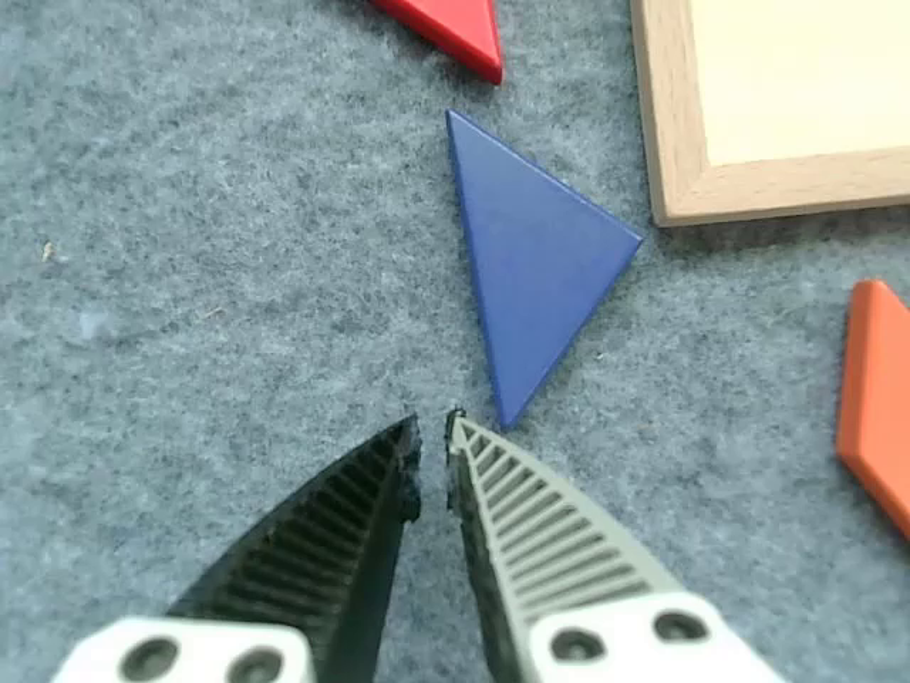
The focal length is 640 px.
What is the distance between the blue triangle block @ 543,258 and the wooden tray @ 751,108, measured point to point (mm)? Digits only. 54
